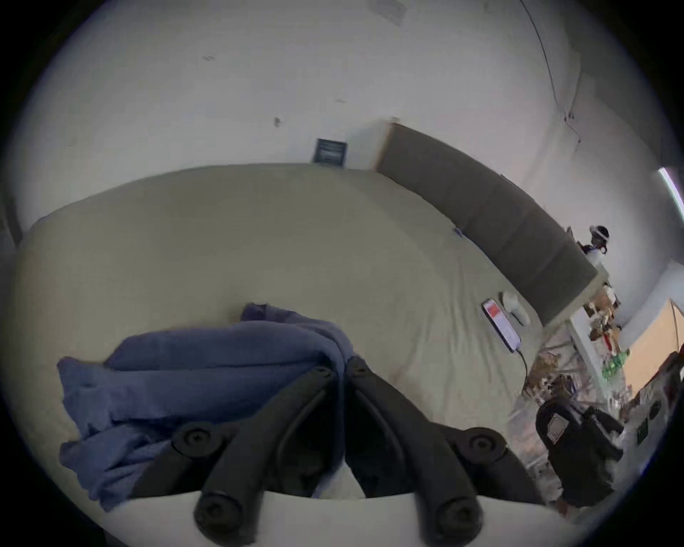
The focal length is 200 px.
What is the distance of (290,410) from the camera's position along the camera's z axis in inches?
2.51

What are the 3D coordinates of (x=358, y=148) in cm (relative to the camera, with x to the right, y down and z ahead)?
(8.6, -69.8, 97.7)

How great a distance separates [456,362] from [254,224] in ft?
1.629

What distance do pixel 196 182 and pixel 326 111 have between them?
65.8 centimetres

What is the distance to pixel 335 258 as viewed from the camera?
0.407 m

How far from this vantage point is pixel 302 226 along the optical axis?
1.476 ft

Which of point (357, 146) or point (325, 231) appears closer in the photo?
point (325, 231)

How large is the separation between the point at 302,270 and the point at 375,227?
274mm

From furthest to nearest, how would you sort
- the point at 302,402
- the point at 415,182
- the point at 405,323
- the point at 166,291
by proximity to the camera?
the point at 415,182 → the point at 405,323 → the point at 166,291 → the point at 302,402

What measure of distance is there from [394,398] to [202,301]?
291 mm

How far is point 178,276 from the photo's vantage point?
0.260 m

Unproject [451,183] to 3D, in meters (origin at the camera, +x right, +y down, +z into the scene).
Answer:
(0.438, -0.367, 0.686)

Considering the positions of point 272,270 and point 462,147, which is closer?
point 272,270

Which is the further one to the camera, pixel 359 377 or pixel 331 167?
pixel 331 167

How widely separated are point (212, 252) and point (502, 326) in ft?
2.300

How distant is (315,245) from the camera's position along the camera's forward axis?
1.357 feet

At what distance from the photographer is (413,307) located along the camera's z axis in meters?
0.379

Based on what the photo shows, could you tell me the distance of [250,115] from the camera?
59.8cm

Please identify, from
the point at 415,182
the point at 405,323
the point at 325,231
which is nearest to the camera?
the point at 405,323

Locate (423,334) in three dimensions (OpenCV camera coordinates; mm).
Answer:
(147, 110, 339)

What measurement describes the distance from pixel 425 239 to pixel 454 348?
34.6cm

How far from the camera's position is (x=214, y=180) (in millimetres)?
517

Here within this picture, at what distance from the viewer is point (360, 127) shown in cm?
88.1
